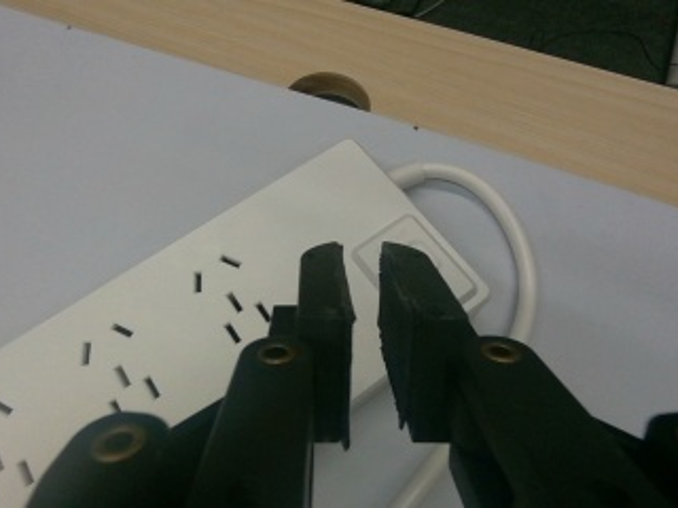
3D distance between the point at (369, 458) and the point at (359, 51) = 0.23 metres
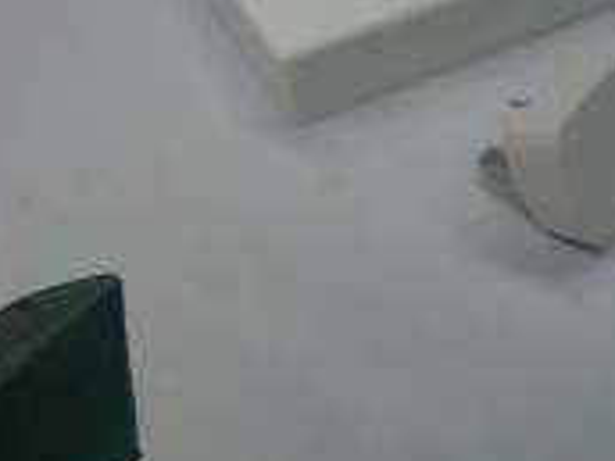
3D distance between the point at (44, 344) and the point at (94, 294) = 0.01 metres
